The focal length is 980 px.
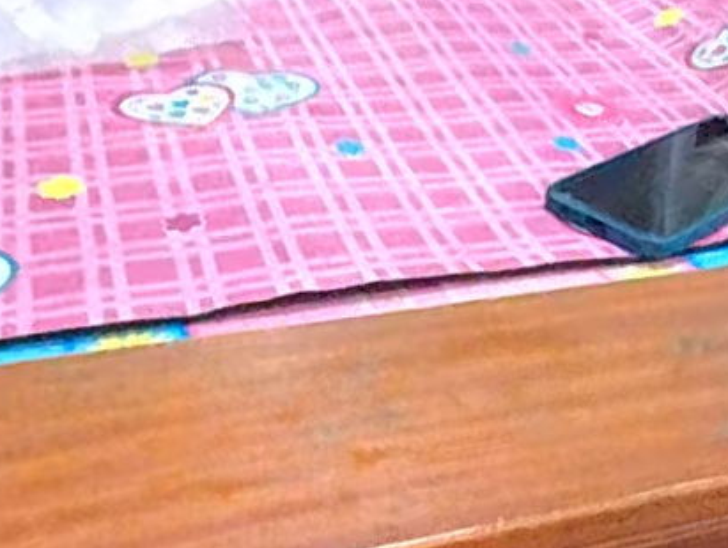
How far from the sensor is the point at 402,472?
0.334 m

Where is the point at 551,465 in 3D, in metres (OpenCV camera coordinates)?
(0.065, 0.067, 0.335)

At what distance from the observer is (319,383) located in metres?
0.374

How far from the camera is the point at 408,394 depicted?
0.369 metres

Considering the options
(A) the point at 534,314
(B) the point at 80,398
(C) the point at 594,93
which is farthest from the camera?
(C) the point at 594,93

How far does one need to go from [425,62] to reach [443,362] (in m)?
0.313

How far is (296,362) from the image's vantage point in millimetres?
385

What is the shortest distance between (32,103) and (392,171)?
0.676 feet

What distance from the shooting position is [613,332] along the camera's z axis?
0.398 metres

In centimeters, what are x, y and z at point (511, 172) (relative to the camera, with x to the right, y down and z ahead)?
(8.0, -5.4, 53.3)

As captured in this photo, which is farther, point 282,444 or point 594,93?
point 594,93

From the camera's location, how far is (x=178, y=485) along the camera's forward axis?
330 mm

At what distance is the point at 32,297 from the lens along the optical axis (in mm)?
432

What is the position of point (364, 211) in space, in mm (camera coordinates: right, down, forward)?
(1, -30, 488)

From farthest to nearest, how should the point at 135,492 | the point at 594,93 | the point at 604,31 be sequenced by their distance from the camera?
1. the point at 604,31
2. the point at 594,93
3. the point at 135,492

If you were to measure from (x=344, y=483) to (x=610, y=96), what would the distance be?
0.377 m

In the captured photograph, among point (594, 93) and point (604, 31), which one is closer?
point (594, 93)

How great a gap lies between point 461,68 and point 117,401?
0.358 metres

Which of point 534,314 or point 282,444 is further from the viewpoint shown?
point 534,314

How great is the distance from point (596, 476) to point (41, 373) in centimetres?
20.6

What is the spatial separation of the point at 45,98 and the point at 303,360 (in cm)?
28.3

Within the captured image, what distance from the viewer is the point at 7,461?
336 mm

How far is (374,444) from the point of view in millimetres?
346
